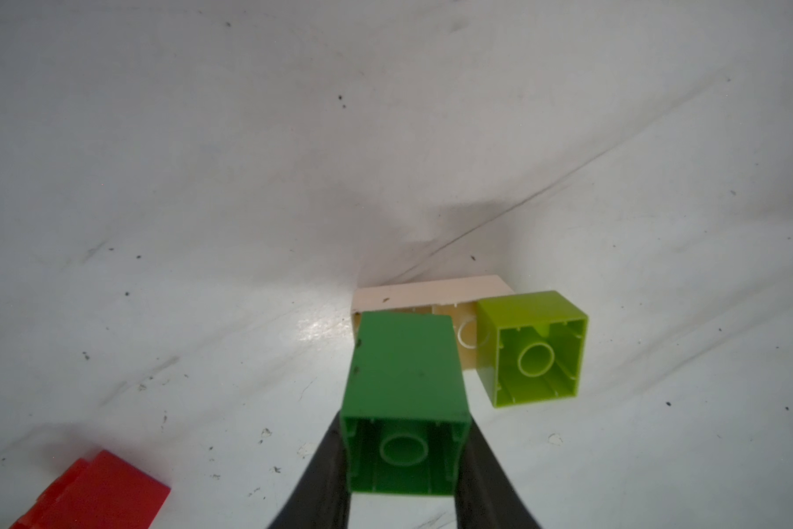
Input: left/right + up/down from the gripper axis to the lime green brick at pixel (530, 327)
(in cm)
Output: 4.4 centimeters to the right, then 2.0 centimeters up
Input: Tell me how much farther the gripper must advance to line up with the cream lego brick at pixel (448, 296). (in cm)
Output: approx. 3.5 centimeters
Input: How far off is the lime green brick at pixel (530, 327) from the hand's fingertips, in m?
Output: approx. 0.053 meters
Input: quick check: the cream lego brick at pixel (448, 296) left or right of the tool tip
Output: right
